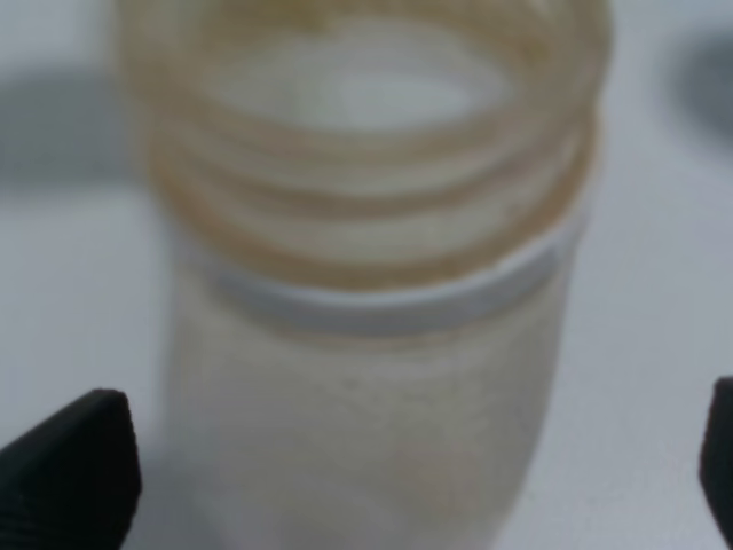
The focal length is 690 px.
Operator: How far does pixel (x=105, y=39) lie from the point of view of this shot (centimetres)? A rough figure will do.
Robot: 22 cm.
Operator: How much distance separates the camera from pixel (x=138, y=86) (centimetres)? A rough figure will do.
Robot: 20 cm.
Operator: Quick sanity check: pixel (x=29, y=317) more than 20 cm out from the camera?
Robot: No.
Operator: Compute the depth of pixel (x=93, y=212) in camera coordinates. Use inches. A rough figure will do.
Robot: 7 in.
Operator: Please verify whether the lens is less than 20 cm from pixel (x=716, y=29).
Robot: No.
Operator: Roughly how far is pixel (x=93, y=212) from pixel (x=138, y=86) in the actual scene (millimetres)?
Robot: 52 mm.
